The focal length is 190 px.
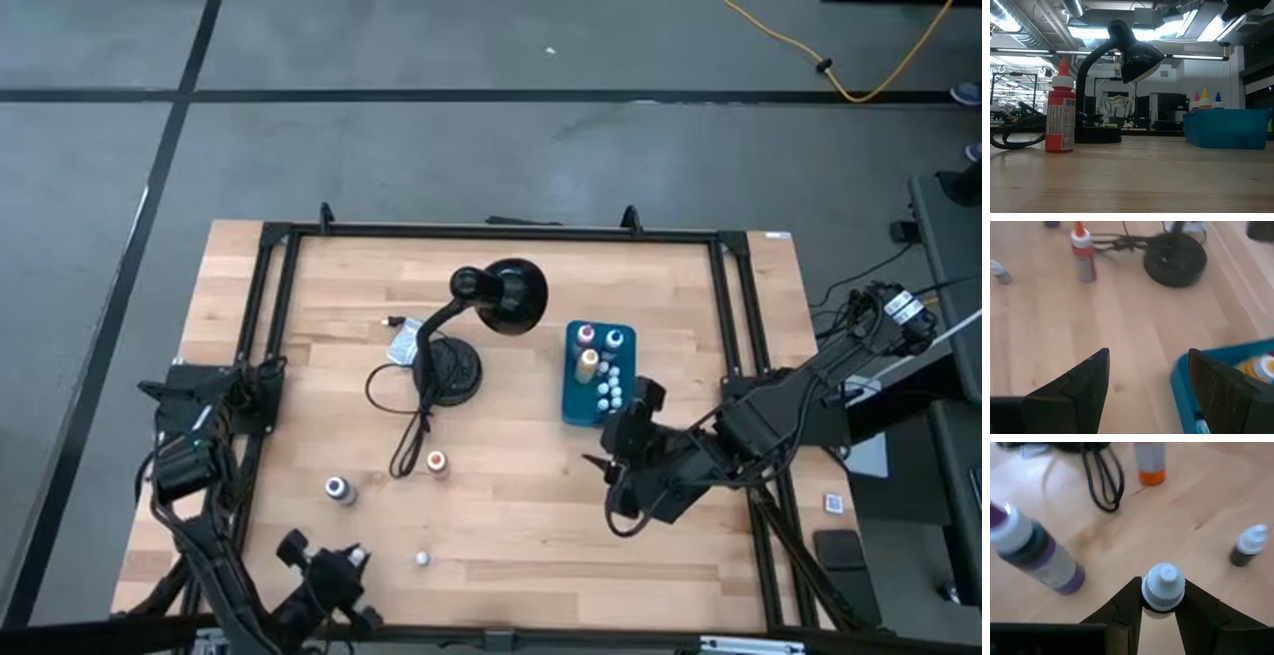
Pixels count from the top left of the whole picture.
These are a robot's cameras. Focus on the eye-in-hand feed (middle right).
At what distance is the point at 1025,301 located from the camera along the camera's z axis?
1.100 ft

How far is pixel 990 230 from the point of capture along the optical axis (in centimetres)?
39.3

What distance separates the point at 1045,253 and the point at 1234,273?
1.293ft

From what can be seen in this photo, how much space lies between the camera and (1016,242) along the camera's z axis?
38.6 centimetres

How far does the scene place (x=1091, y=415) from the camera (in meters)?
0.076

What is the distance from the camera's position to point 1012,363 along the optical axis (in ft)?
0.953

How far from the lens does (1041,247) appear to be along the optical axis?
0.387m

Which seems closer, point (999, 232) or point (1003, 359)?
point (1003, 359)

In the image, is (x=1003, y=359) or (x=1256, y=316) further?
(x=1256, y=316)

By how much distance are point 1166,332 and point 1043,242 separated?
30.9 cm

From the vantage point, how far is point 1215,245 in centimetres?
43.8

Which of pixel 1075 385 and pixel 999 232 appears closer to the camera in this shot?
pixel 1075 385

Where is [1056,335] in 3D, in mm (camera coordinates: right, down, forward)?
(-123, 12, 315)

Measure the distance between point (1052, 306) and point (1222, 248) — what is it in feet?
1.263

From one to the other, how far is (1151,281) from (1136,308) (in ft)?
0.225

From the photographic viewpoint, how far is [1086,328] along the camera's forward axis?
0.325 metres

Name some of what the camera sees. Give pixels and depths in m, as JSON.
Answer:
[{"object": "teal box", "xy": [1228, 353], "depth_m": 0.282}]

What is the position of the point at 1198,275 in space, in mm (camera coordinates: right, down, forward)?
(126, -100, 365)
